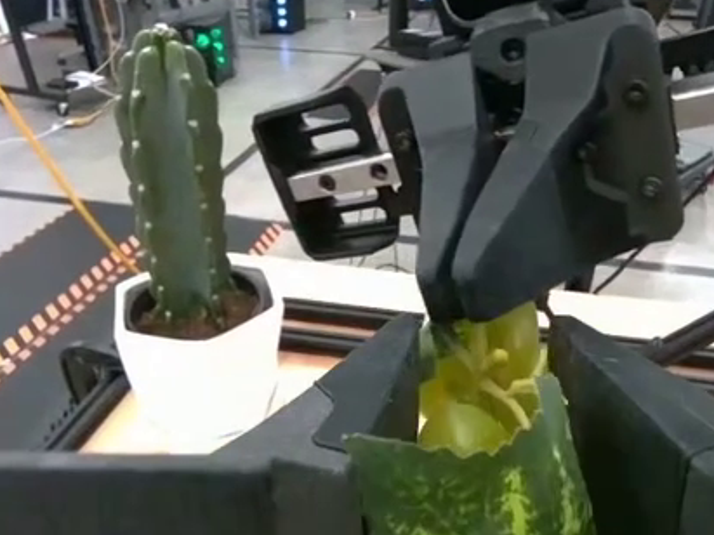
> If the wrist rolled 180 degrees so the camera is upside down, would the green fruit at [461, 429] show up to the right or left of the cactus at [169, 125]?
left
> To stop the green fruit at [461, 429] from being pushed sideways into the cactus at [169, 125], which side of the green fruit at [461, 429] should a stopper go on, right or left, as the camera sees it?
left
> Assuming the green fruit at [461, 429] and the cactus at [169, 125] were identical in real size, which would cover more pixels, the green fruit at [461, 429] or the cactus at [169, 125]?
the green fruit
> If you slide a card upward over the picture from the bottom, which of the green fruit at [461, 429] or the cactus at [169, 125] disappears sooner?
the green fruit
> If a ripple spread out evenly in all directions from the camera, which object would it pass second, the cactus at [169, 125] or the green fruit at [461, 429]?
the cactus
